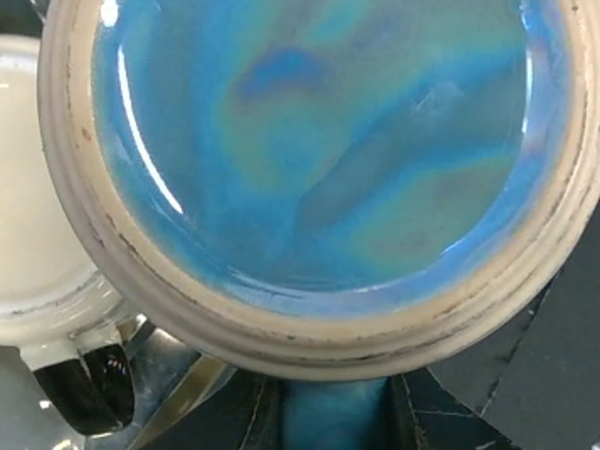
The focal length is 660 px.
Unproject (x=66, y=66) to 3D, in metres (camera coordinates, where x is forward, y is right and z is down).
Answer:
(0.089, -0.031, -0.021)

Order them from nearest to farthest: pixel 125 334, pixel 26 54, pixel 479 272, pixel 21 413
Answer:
pixel 479 272 < pixel 26 54 < pixel 21 413 < pixel 125 334

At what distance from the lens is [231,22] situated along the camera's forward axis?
9.1 centimetres

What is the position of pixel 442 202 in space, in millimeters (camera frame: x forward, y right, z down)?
(88, 19, -3)

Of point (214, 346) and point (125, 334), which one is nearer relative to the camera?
point (214, 346)

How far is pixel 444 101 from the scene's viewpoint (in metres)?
0.089

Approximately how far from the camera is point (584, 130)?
0.086 metres

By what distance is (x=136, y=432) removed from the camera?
252mm

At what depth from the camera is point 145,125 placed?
91 millimetres

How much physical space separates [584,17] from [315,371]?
6.0 centimetres

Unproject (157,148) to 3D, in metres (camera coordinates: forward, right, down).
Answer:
(0.091, -0.019, -0.010)

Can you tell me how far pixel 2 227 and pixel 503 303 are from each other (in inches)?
5.30

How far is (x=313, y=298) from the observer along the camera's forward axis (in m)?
0.088

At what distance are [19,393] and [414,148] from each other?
0.169m

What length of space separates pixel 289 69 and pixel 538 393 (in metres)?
0.225

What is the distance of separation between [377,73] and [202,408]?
0.181 ft

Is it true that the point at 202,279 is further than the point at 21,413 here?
No

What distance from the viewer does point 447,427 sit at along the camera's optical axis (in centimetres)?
8.8

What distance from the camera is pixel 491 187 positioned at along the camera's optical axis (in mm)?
87

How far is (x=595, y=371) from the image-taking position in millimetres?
272

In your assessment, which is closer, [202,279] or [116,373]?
[202,279]

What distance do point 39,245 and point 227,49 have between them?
104 millimetres

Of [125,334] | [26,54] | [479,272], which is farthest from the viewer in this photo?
[125,334]
